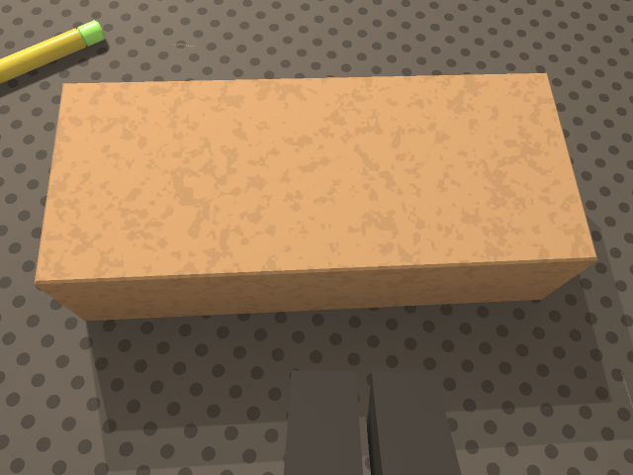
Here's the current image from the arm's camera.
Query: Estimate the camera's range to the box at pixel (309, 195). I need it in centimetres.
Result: Depth: 17.6 cm.
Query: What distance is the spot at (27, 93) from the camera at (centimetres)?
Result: Approximately 24.0 cm.
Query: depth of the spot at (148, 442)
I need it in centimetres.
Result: Depth: 18.7 cm.
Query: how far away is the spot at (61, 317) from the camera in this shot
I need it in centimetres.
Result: Maybe 20.3 cm.
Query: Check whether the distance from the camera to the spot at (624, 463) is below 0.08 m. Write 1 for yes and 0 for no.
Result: 0
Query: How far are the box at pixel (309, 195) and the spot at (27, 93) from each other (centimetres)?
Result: Just about 14.7 cm.
